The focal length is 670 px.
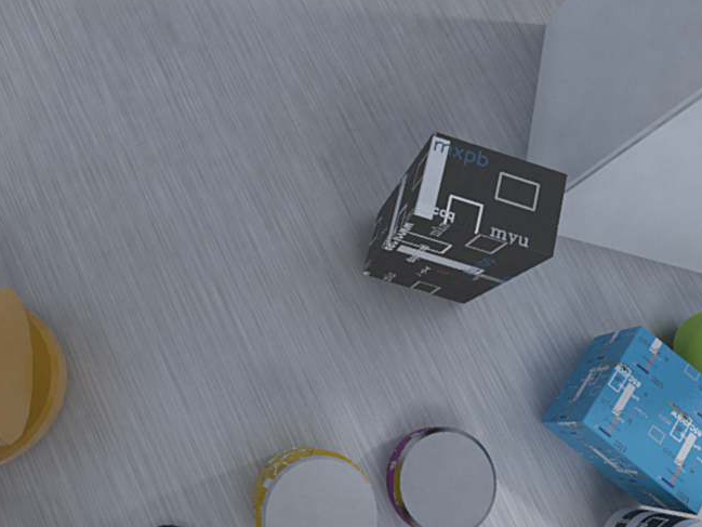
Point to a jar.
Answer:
[314, 512]

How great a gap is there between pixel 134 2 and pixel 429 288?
14.77 inches

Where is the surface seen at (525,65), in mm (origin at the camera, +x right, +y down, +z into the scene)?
(176, -200, 672)

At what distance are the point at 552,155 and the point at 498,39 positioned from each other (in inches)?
6.36

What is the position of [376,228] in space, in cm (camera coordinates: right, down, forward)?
(2.3, -3.0, 58.1)

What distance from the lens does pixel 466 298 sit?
57.8cm

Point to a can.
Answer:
(441,482)

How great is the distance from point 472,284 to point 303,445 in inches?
7.48

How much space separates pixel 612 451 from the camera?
0.52 meters

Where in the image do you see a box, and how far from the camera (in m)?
(465, 221), 0.429 m

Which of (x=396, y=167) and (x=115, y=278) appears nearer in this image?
(x=115, y=278)

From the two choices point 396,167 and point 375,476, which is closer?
point 375,476

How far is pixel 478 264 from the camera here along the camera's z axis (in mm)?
486

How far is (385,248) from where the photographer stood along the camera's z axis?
1.654 ft

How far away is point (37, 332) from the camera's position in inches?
19.58

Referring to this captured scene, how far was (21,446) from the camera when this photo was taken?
480 mm

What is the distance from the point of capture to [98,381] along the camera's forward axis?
53.0 cm

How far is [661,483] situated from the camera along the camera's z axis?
516 mm

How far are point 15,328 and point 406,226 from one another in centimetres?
26.6
